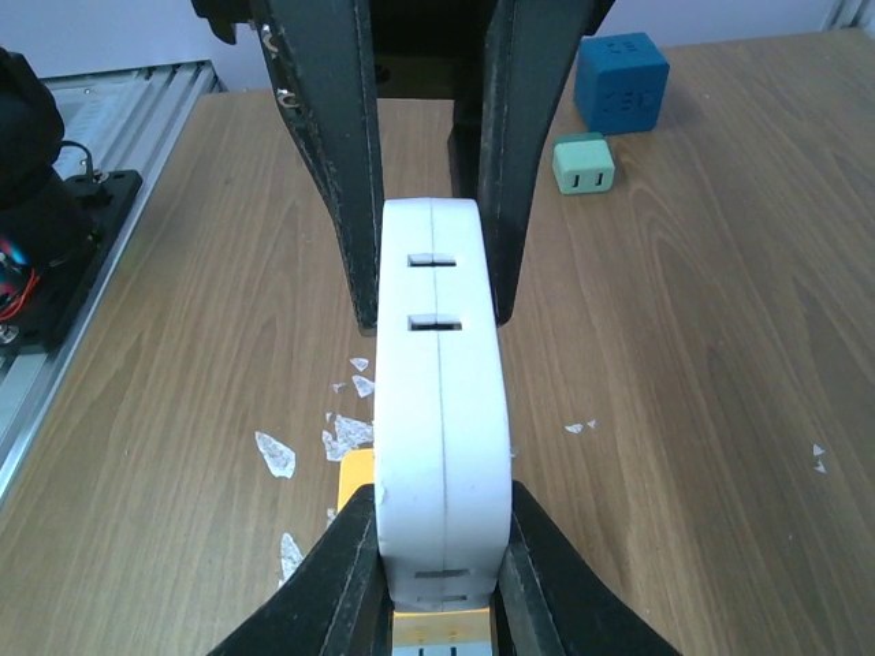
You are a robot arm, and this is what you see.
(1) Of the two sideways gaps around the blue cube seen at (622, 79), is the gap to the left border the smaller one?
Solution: No
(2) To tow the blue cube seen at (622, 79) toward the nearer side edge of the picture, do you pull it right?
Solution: Yes
